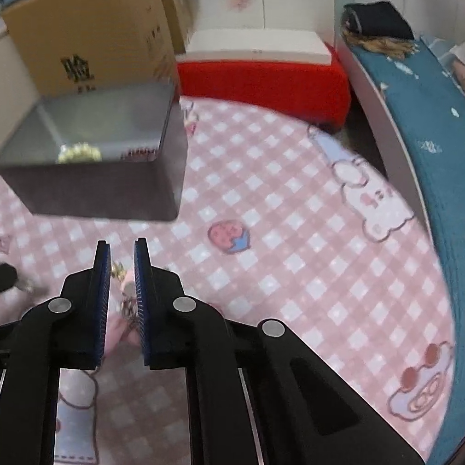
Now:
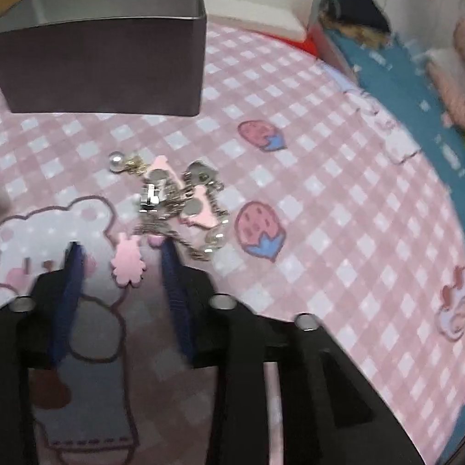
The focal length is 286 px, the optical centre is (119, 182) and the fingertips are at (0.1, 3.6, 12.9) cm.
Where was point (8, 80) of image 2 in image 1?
[25, 190]
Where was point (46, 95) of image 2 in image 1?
[57, 200]
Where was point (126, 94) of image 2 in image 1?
[116, 204]
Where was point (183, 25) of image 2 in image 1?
[146, 166]
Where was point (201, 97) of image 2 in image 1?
[181, 200]
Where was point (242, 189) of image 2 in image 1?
[199, 292]
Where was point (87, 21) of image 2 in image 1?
[73, 163]
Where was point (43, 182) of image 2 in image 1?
[53, 281]
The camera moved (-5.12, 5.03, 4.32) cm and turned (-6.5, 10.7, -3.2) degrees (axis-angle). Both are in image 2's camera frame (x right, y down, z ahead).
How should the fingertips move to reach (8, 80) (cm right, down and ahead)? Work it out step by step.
In image 1: (25, 190)
Lens distortion: too large to triangulate
Depth ≈ 18.1 cm
Right of the camera ≈ -7.9 cm
Down from the camera ≈ -7.2 cm
Offset = (right, down, depth) − fingertips = (-7.9, -7.2, 18.1) − (0.1, 3.6, 12.9) = (-8.0, -10.8, 5.2) cm
Between the fingers? no
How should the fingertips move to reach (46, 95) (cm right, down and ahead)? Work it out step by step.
In image 1: (57, 200)
Lens distortion: too large to triangulate
Depth ≈ 18.7 cm
Right of the camera ≈ -5.1 cm
Down from the camera ≈ -6.1 cm
Offset = (right, down, depth) − fingertips = (-5.1, -6.1, 18.7) − (0.1, 3.6, 12.9) = (-5.2, -9.7, 5.8) cm
Between the fingers? no
